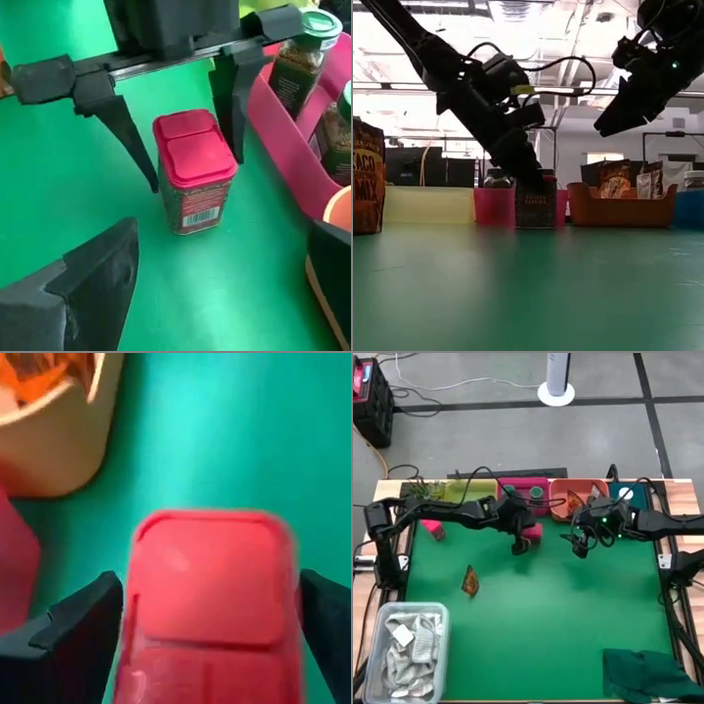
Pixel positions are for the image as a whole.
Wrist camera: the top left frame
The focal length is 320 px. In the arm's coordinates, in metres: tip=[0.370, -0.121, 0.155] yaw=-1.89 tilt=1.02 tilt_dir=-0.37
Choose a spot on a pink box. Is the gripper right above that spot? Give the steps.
Pink box: at (193, 182)
Going straight down, the gripper lands at: (196, 330)
Gap right in the image ≈ -0.007 m
Gap up in the image ≈ 0.073 m
Image right, in the arm's axes = (cos(yaw), sin(yaw)) = (cos(-1.89), sin(-1.89)) = (-0.314, -0.949)
Image up, in the arm's axes = (-sin(yaw), cos(yaw)) = (0.949, -0.314)
Move = gap right × image right + gap up × image up = -0.007 × (-0.314, -0.949) + 0.073 × (0.949, -0.314) = (0.071, -0.016) m
New position = tip + move = (0.370, -0.121) + (0.071, -0.016) = (0.441, -0.137) m
Distance to move = √(0.071² + (-0.016)²) = 0.073 m
Lined up (within 0.02 m)? 0.073 ≥ 0.02, so no
